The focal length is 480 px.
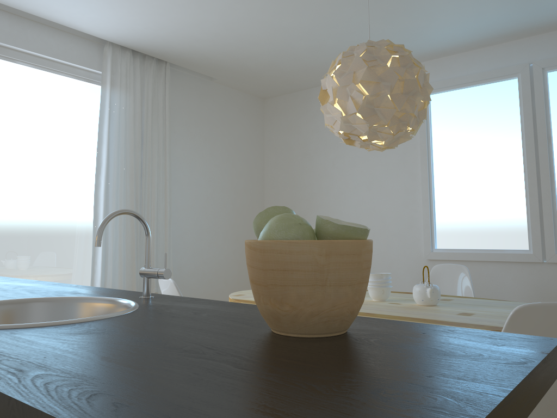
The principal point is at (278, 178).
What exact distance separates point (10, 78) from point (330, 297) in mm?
3596

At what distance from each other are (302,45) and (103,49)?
5.47 ft

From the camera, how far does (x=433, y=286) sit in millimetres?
2598

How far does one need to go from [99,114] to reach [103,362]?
3.67 metres

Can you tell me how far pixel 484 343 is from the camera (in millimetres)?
664

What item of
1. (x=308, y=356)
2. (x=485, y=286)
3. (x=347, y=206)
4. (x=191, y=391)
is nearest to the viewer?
(x=191, y=391)

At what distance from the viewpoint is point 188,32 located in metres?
3.80

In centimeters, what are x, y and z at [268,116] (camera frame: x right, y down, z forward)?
(-11, -72, 559)

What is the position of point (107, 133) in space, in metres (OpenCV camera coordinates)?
(-1.39, -0.37, 3.92)

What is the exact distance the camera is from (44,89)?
3.71m

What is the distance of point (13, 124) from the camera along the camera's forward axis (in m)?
3.51

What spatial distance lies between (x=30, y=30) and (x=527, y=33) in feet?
12.6

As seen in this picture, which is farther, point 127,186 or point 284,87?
point 284,87

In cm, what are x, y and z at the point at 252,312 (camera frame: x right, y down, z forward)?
(-5, 26, 95)

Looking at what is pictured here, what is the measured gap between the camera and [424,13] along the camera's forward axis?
3.50 metres

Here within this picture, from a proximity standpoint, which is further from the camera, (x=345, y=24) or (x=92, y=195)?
(x=92, y=195)

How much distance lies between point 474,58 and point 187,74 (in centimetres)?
265

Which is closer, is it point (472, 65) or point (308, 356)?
point (308, 356)

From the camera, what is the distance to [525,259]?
3732 mm

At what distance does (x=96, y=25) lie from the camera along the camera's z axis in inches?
144

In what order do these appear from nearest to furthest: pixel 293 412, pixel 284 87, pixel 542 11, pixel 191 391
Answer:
pixel 293 412, pixel 191 391, pixel 542 11, pixel 284 87

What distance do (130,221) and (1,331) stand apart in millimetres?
3316

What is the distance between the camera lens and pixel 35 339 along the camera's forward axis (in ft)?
2.28
